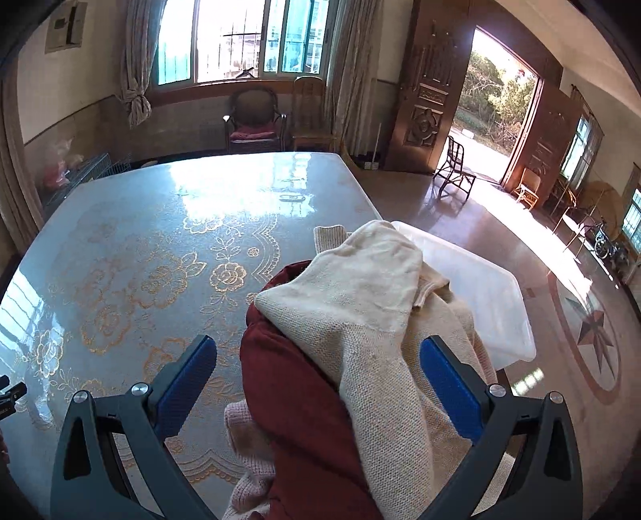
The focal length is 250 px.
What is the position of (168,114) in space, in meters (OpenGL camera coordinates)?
(-1.542, 1.601, -1.850)

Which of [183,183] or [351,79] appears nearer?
[183,183]

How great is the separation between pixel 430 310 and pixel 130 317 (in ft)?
1.36

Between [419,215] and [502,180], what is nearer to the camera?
[419,215]

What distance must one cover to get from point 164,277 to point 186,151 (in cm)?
252.8

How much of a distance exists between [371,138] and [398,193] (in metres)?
0.86

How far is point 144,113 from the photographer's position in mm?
1670

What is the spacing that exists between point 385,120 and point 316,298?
308.5 cm

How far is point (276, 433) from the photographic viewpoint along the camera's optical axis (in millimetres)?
165

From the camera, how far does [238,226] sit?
44.6cm

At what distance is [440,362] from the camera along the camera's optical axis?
0.289ft

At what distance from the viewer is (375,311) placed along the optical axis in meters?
0.24

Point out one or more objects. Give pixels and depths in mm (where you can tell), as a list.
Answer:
- cream knit sweater (353, 304): 251 mm
- dark red garment (297, 392): 183 mm
- white plastic bin (485, 296)
- small chair (455, 168): 2523 mm
- pale pink knit (244, 436)

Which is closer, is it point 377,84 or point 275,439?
point 275,439

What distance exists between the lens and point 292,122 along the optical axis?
2.38m

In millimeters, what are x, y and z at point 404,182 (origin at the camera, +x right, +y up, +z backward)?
(1047, 1013, -2657)

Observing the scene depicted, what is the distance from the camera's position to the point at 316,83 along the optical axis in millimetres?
2144

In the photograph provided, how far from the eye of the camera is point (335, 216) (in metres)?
0.50
